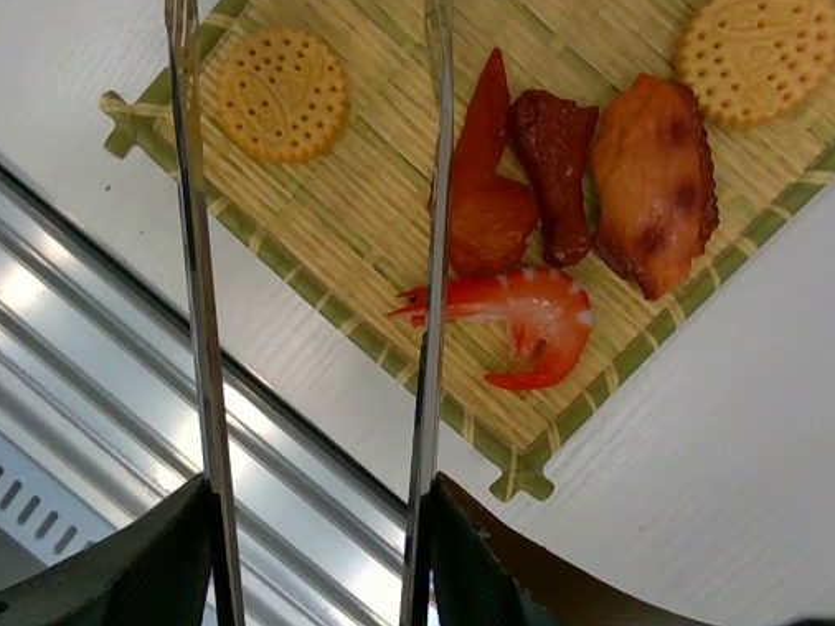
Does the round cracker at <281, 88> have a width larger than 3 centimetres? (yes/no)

Yes

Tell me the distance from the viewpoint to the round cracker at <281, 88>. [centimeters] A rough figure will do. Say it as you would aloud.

Twenty-four centimetres

